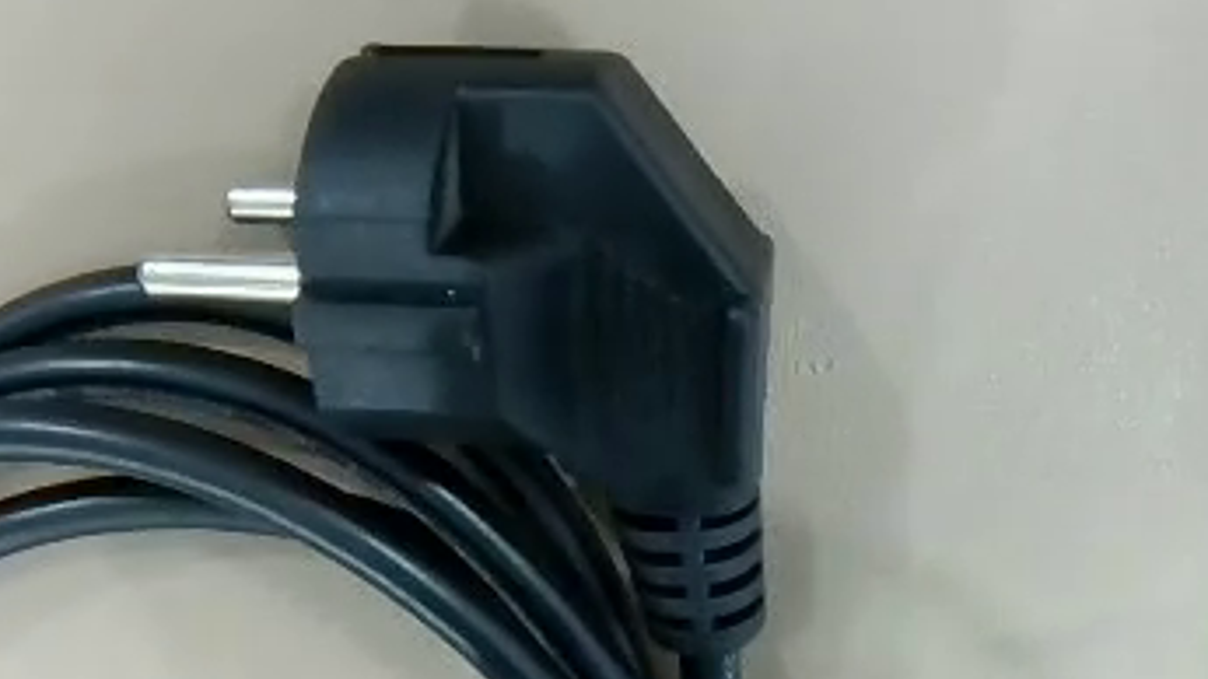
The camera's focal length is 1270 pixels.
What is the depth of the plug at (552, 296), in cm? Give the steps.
Actual size ~ 3.3 cm
Edge pixels: (452, 443), (673, 119)
Size in pixels = sqrt((673 - 452)**2 + (443 - 119)**2) = 392 px
Distance from the camera = focal length * actual size / size in pixels = 1270 * 3.3 / 392 = 10.7 cm
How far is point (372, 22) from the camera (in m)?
0.118
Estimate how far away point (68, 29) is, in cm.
11.6
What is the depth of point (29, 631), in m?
0.143
